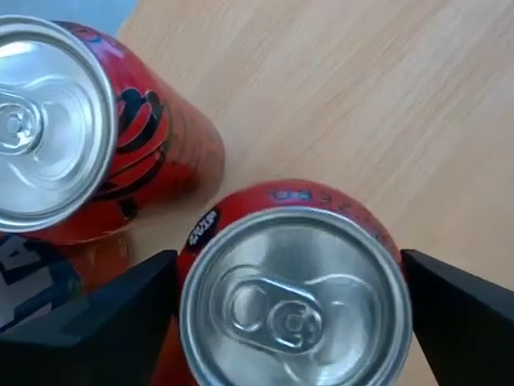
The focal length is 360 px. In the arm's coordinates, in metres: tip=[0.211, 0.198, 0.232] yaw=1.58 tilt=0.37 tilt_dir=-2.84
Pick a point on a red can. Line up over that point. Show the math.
Red can: pixel (292, 292)
Spot straight below the gripper: (283, 264)
Gap right in the image ≈ 0.002 m
Gap up in the image ≈ -0.003 m
Image right, in the arm's axes = (cos(yaw), sin(yaw)) = (cos(1.58), sin(1.58)) = (-0.009, 1.000)
Image up, in the arm's axes = (-sin(yaw), cos(yaw)) = (-1.000, -0.009)
Move = gap right · image right + gap up · image up = 0.002 · (-0.009, 1.000) + (-0.003) · (-1.000, -0.009) = (0.003, 0.002) m
New position = tip + move = (0.211, 0.198) + (0.003, 0.002) = (0.214, 0.200) m
Distance to move = √(0.003² + 0.002²) = 0.004 m
Lined up already (within 0.02 m)? 0.004 < 0.02, so yes
